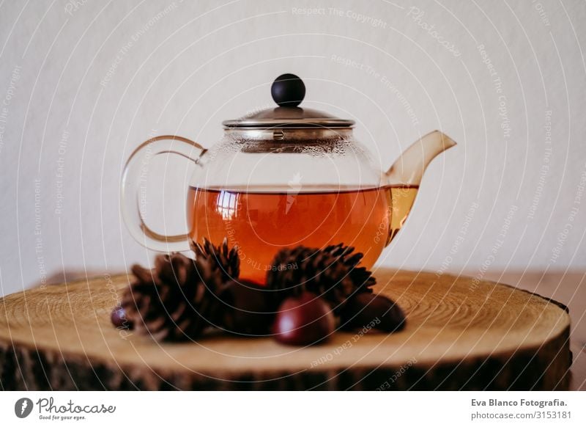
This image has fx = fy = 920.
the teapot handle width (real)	4.7 cm
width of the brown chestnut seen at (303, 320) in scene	3.2 cm
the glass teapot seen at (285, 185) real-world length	19.3 cm
